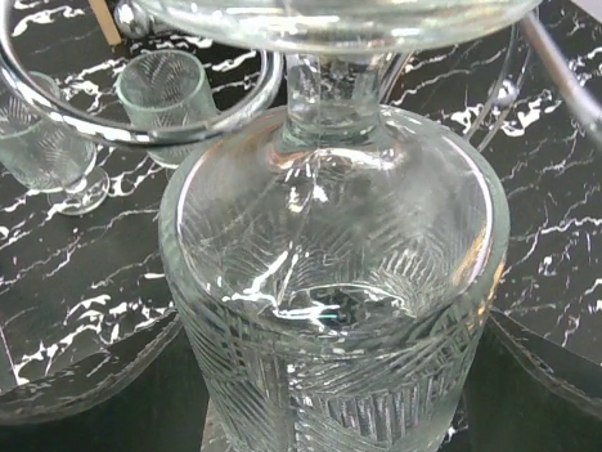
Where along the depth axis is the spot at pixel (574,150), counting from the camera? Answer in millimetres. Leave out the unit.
483
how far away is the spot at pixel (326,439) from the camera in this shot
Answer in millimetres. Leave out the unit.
100
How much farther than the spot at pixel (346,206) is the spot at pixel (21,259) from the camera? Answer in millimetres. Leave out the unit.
372
